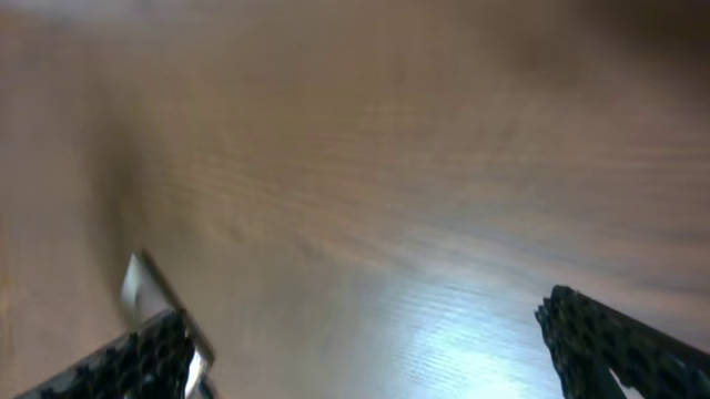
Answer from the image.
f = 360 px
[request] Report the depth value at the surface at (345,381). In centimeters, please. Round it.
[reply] The surface at (345,381) sits about 29 cm away.
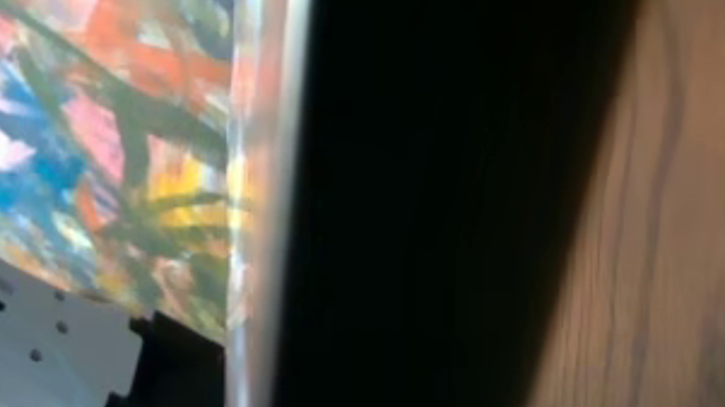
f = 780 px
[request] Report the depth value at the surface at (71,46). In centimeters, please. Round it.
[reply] The surface at (71,46) sits about 101 cm away.
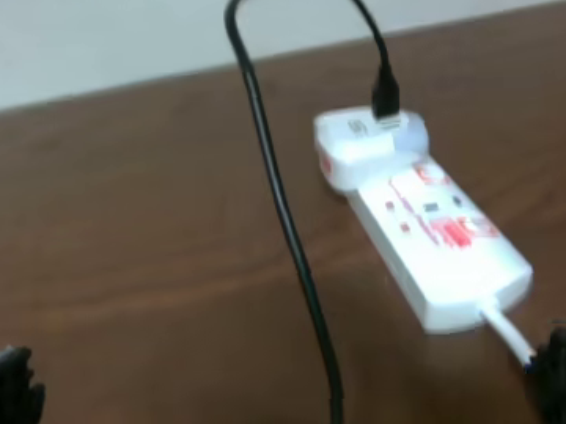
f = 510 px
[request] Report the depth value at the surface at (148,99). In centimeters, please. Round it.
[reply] The surface at (148,99) sits about 54 cm away.
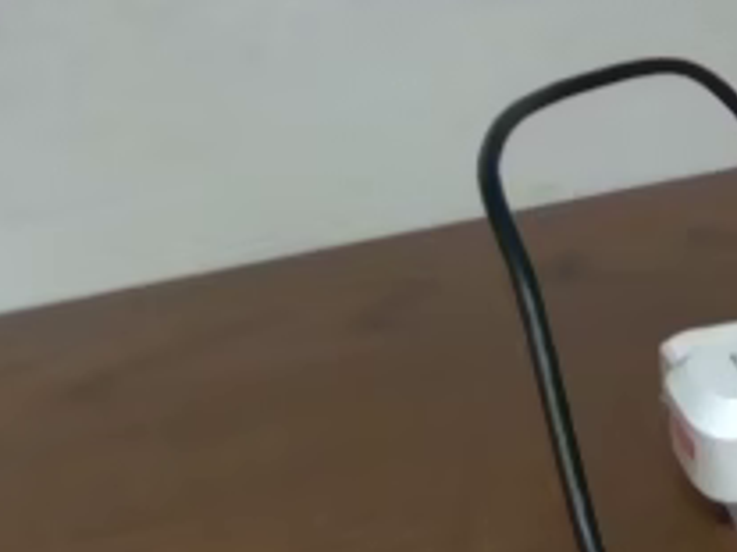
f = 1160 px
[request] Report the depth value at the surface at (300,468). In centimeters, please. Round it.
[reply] The surface at (300,468) sits about 45 cm away.
